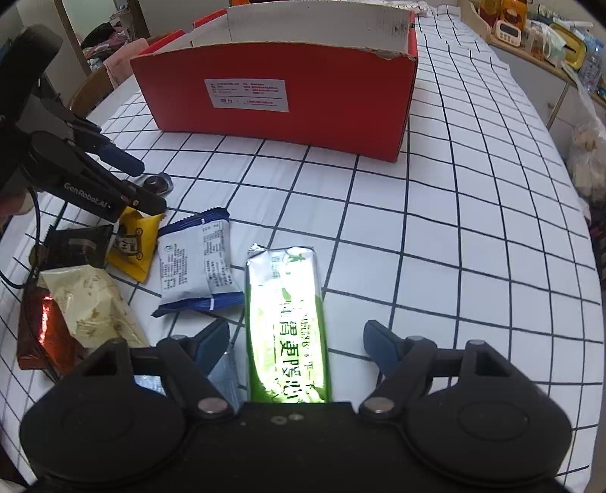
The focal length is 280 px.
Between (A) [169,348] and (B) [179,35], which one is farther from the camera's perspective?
(B) [179,35]

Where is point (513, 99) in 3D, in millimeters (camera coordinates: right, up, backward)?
(357, 263, -308)

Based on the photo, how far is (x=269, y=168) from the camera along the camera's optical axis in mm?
247

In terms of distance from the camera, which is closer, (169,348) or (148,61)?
(169,348)

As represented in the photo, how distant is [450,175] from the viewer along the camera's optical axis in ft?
0.752

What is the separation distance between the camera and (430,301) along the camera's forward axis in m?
0.176

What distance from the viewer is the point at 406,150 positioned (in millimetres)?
247

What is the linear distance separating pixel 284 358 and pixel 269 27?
437 millimetres

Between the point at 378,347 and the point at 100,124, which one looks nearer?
the point at 378,347

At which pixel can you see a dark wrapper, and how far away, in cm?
(76,247), 19.3 cm

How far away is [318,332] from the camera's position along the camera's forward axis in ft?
0.503

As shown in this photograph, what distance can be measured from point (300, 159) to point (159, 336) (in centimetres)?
19.2

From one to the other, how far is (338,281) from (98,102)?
2.566 ft

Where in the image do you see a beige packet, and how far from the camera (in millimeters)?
[90, 303], 138 millimeters

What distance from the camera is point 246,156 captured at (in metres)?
0.258

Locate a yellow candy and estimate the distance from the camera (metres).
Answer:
(132, 242), 0.195 metres

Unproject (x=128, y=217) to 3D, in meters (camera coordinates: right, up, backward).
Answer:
(-0.137, 0.033, -0.198)

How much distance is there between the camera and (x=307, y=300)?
0.533 feet

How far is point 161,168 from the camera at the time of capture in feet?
0.872

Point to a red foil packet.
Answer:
(41, 337)

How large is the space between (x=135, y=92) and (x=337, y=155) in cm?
42.0

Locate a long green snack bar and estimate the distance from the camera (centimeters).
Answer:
(286, 325), 15.6 centimeters
